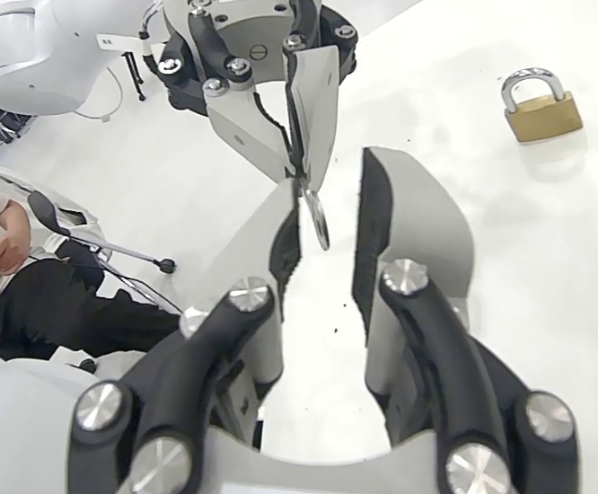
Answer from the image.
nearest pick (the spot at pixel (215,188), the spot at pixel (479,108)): the spot at pixel (479,108)
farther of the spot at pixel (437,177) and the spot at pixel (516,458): the spot at pixel (437,177)
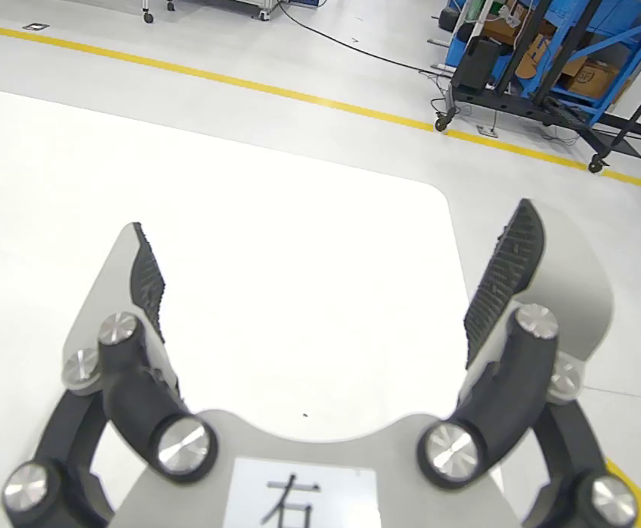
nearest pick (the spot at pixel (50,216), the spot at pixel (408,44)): the spot at pixel (50,216)
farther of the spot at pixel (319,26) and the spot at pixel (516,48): the spot at pixel (319,26)
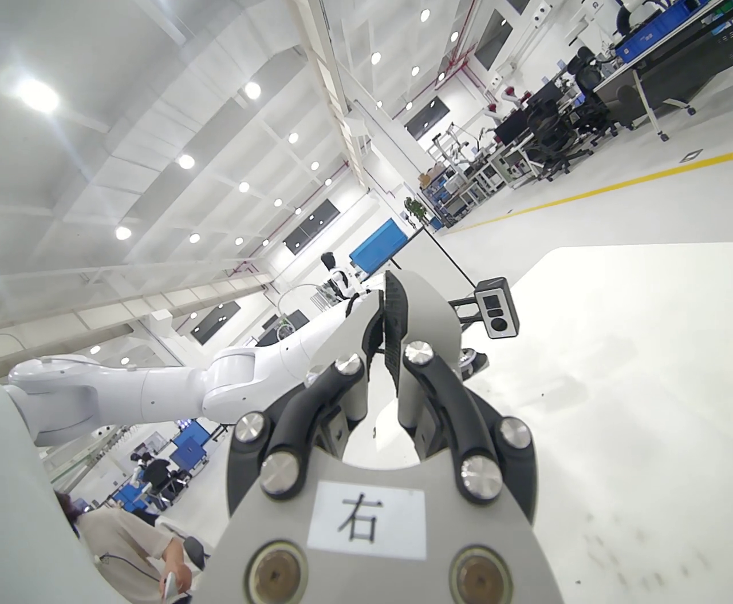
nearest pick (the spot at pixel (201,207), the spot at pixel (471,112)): the spot at pixel (201,207)
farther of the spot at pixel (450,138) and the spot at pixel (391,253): the spot at pixel (450,138)
